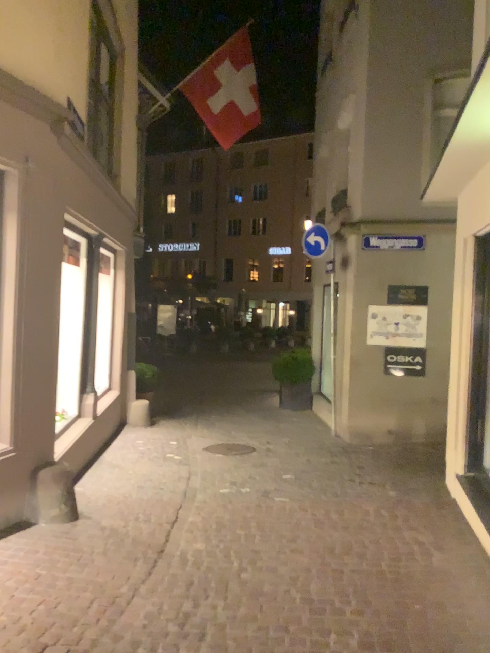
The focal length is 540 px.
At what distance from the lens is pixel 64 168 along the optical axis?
476 centimetres

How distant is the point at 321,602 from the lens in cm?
314

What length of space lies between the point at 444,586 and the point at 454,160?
3.02 m

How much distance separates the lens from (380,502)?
16.3 feet

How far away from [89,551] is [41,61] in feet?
12.1

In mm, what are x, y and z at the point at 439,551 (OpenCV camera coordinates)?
(1396, 1660, 3889)

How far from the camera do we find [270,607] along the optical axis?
3.07 meters

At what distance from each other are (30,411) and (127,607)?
1806 mm

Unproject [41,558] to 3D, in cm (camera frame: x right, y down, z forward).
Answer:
(-134, 158, 357)

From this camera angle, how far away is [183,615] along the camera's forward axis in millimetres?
2988

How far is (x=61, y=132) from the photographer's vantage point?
4629 millimetres

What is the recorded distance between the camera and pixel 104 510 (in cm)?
457

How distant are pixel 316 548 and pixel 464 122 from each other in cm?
303

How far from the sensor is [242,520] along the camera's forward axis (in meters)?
4.48

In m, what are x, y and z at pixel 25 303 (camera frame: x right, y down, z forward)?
(-1.67, -0.12, 4.15)

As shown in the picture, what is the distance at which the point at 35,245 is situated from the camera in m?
4.25
